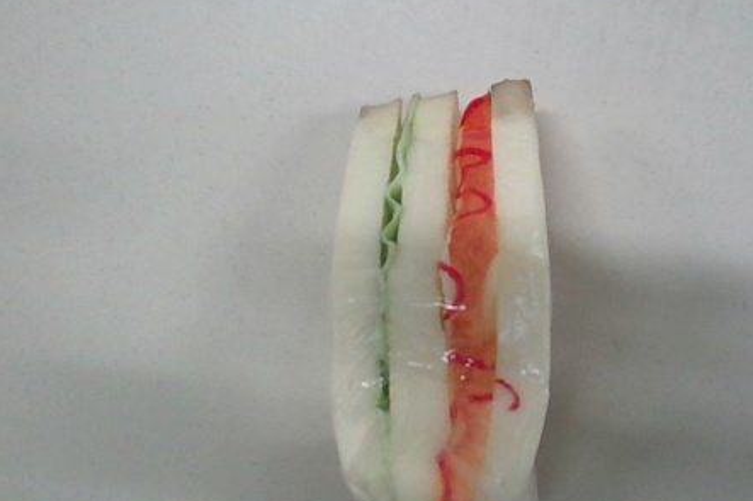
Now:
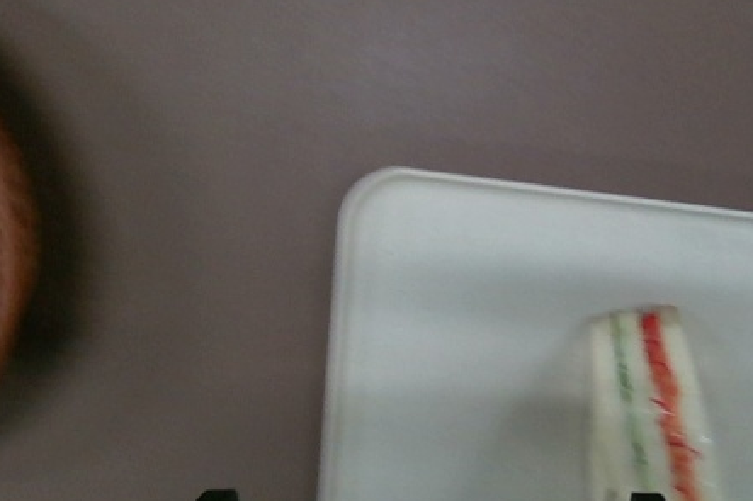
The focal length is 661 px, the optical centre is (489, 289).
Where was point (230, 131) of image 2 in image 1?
out of view
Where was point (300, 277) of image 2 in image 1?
out of view
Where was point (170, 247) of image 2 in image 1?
out of view
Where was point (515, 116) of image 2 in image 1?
out of view
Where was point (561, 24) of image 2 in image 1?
out of view
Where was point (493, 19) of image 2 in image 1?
out of view
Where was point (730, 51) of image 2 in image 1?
out of view
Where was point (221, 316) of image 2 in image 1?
out of view
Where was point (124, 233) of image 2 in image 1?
out of view
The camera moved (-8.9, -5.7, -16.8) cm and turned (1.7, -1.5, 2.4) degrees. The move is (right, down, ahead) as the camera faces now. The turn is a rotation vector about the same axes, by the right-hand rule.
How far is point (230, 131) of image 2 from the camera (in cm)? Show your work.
Same point in image 1: out of view, so can't triangulate
Depth by eye ≈ 35.9 cm
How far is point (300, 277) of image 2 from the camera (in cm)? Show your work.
Same point in image 1: out of view, so can't triangulate
Depth by eye ≈ 37.4 cm
